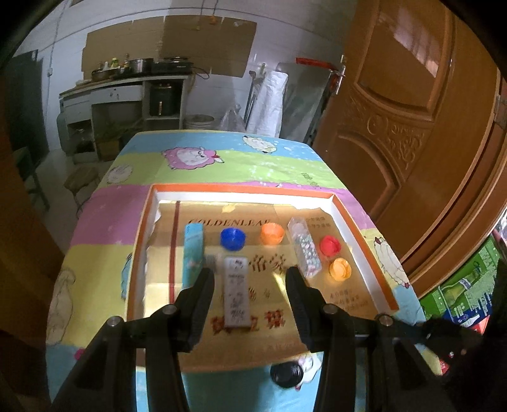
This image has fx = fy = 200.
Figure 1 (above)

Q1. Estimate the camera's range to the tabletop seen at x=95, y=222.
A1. 8.2 inches

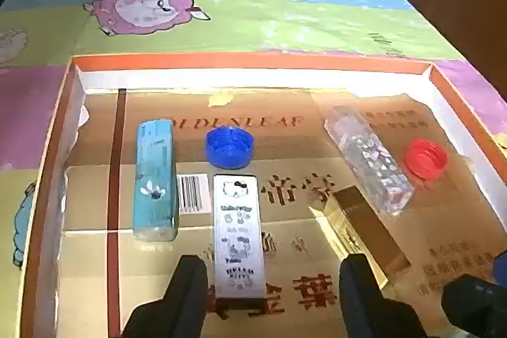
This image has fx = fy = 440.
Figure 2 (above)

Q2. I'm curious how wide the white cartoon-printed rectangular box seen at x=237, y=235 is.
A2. 1.0 inches

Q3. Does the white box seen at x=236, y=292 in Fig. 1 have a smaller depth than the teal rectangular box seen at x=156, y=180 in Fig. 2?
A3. yes

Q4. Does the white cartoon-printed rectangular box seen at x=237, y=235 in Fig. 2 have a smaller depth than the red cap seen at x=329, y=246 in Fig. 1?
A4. yes

